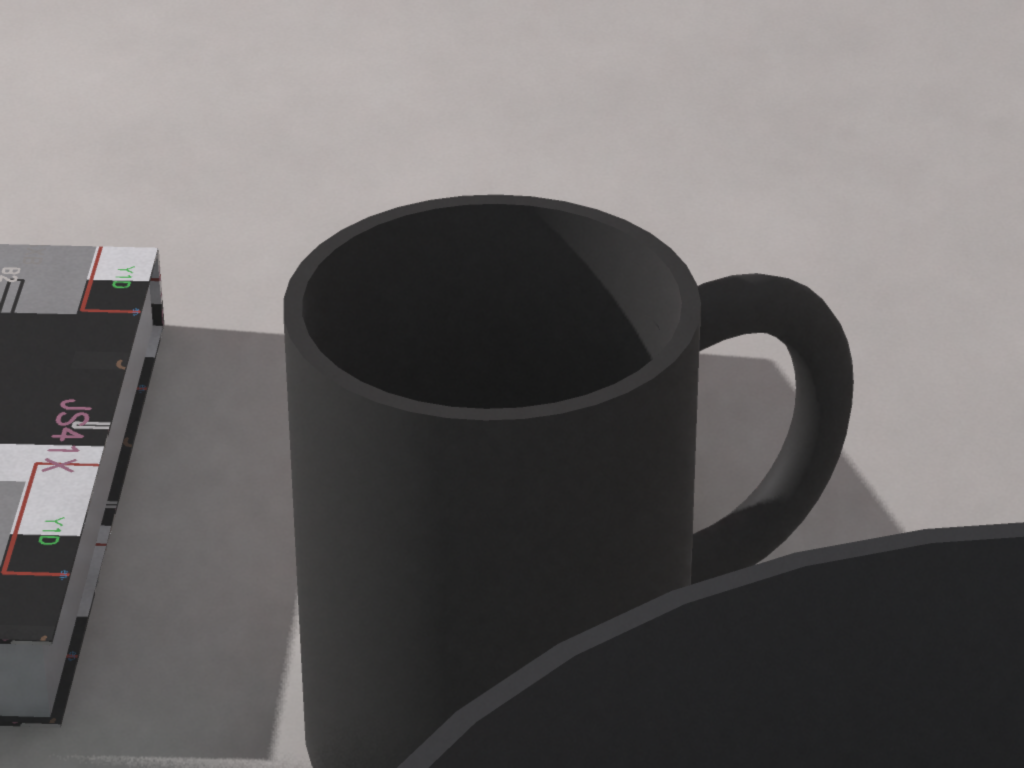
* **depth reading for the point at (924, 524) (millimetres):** 594
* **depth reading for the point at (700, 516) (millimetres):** 596
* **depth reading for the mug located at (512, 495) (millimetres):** 479
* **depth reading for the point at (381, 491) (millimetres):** 484
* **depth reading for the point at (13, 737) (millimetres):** 544
